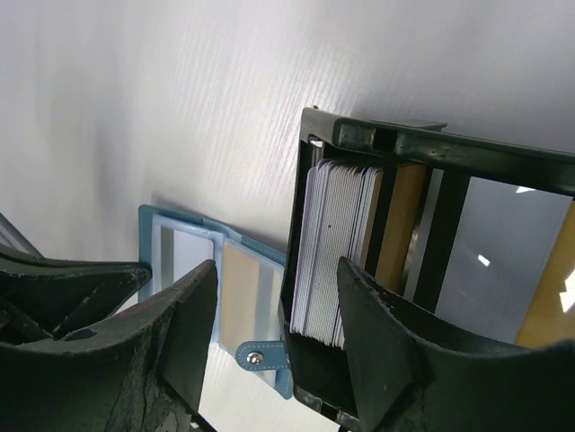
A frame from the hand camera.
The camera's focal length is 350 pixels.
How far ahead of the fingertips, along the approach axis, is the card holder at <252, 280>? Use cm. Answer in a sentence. To be level with the card holder at <252, 280>, the gripper must still advance 3.9 centimeters.
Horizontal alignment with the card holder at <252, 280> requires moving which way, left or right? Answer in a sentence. With the gripper as reference, the card holder at <252, 280> sits to the left.
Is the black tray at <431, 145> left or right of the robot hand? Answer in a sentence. To grasp the black tray at <431, 145>, the jaws have to slide right.
